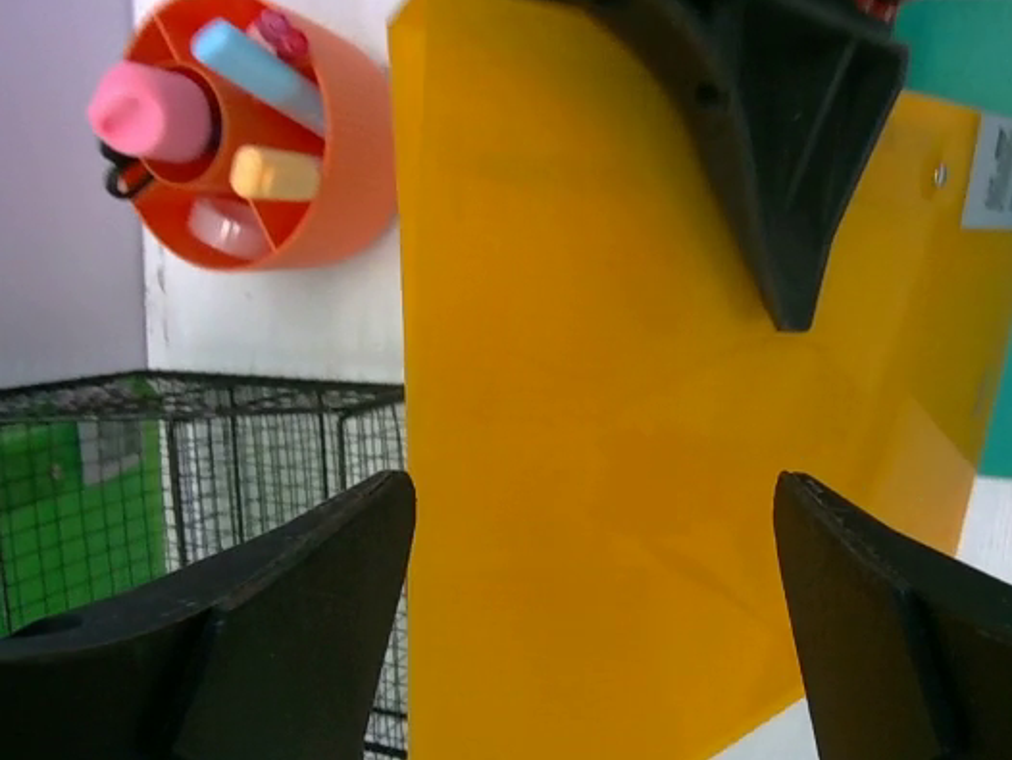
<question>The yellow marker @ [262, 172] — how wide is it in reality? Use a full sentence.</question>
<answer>The real width of the yellow marker @ [262, 172] is roughly 1.0 in.</answer>
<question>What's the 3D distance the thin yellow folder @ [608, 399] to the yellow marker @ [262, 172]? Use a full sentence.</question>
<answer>The direct distance between the thin yellow folder @ [608, 399] and the yellow marker @ [262, 172] works out to 9.9 in.</answer>
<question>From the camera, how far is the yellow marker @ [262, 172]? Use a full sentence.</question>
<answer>Along the camera's viewing axis, the yellow marker @ [262, 172] is 13.6 in out.</answer>
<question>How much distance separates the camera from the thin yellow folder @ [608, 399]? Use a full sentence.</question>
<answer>The estimated depth of the thin yellow folder @ [608, 399] from the camera is 7.3 in.</answer>
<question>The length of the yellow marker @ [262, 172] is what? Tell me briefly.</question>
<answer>Tip to tip, the yellow marker @ [262, 172] measures about 1.7 in.</answer>
